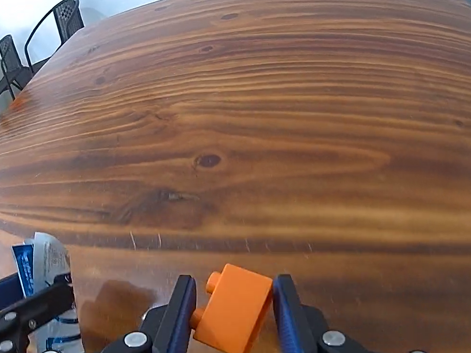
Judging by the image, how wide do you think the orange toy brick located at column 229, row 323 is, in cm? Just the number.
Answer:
2.1
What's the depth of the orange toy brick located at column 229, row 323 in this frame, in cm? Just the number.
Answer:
10.1
